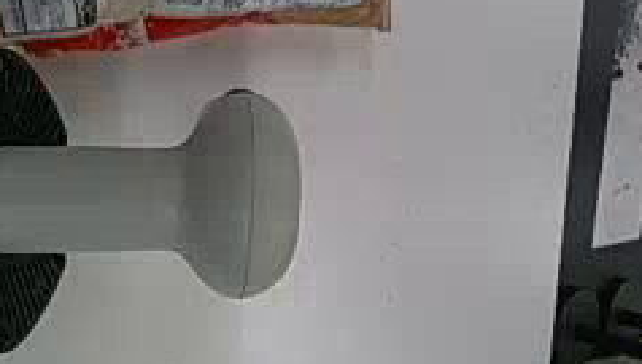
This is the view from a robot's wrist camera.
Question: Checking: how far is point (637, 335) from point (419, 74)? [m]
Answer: 2.594 meters

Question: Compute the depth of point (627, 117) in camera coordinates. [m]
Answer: 2.314 meters

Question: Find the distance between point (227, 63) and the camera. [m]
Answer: 0.289 meters

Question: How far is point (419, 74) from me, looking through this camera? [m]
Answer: 0.383 meters

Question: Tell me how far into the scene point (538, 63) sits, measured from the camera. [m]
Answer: 0.470 meters

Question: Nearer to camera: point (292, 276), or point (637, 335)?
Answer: point (292, 276)

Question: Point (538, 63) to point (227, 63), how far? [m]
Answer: 0.279 meters

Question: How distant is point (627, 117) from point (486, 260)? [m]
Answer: 2.124 meters

